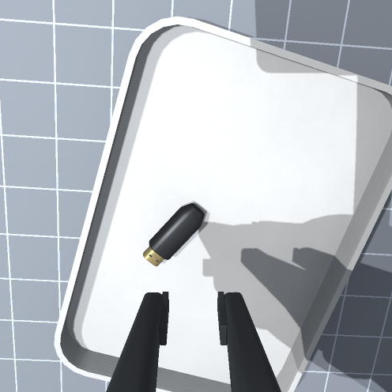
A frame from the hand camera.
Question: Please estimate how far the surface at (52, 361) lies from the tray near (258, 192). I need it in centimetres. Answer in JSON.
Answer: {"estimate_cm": 17.1}

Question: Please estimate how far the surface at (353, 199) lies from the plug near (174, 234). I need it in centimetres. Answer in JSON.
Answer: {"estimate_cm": 10.4}

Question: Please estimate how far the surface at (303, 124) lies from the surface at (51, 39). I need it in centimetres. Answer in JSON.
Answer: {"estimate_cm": 13.8}

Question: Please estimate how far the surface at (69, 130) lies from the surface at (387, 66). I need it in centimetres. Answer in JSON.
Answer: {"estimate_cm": 17.1}

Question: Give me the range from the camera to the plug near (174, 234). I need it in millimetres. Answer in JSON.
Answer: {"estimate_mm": 264}

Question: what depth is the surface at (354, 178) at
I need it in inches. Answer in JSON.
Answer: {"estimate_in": 10.6}

